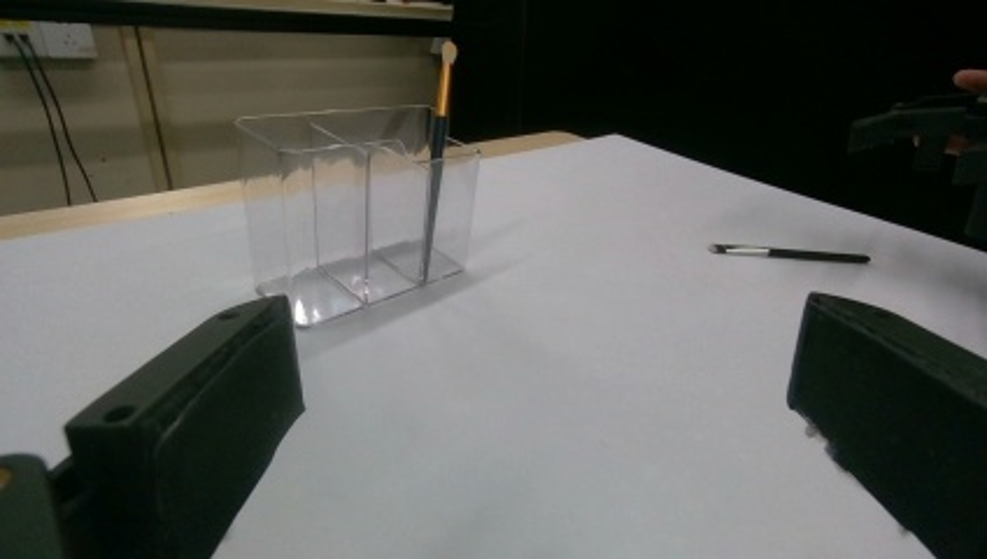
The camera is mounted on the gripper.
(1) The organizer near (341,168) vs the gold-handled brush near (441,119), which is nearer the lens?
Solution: the organizer
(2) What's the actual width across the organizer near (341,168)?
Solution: I'd put it at 5.2 inches.
